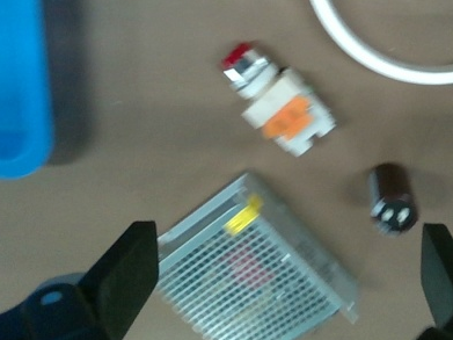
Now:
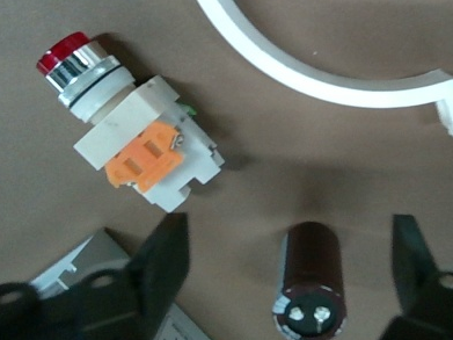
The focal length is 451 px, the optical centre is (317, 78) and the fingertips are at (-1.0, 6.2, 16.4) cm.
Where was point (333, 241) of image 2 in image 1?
[405, 173]
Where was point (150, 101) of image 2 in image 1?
[292, 84]
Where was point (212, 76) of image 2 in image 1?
[323, 66]
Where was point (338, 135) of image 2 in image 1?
[407, 102]
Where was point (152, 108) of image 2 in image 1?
[294, 88]
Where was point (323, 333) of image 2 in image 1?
[404, 227]
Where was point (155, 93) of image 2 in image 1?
[293, 78]
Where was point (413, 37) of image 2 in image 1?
out of view
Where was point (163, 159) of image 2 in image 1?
[300, 120]
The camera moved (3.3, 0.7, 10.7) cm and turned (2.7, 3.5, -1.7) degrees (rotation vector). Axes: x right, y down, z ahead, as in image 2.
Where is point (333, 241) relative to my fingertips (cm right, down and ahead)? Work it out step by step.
Same point in image 1: (405, 173)
Lens distortion: small
Without the rotation = (405, 173) rotated by (-2.7, -3.5, 1.7) degrees = (374, 197)
Disparity in y = 197 - 241 = -44 px
Pixels from centre = 197 - 78 = 119 px
Depth = (focal length · move down - pixels from centre · move ahead) / disparity = (451 · 0.7 - 119 · 10.7) / (-44) = (315.7 - 1273.3) / (-44) = -957.6 / (-44) = 21.8 cm
Right of the camera = (x - centre x) · depth / focal length = (333 - 317) · 21.8 / 451 = 0.8 cm
Down from the camera = (y - centre y) · depth / focal length = (241 - 78) · 21.8 / 451 = 7.9 cm
Offset = (right, down, depth) - fingertips = (0.8, 7.9, 21.8) - (-1.0, 6.2, 16.4) = (1.8, 1.7, 5.4) cm
Between the fingers? no
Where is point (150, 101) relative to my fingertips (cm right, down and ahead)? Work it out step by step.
Same point in image 1: (292, 84)
Lens distortion: small
Without the rotation = (292, 84) rotated by (-2.7, -3.5, 1.7) degrees = (264, 104)
Disparity in x = 264 - 150 = 114 px
Pixels from centre = 264 - 317 = -53 px
Depth = (focal length · move right - pixels from centre · move ahead) / disparity = (451 · 3.3 - (-53) · 10.7) / 114 = (1488.3 - (-567.1)) / 114 = 2055.4 / 114 = 18.0 cm
Right of the camera = (x - centre x) · depth / focal length = (150 - 317) · 18.0 / 451 = -6.7 cm
Down from the camera = (y - centre y) · depth / focal length = (101 - 78) · 18.0 / 451 = 0.9 cm
Offset = (right, down, depth) - fingertips = (-6.7, 0.9, 18.0) - (-1.0, 6.2, 16.4) = (-5.7, -5.3, 1.6) cm
Between the fingers? no
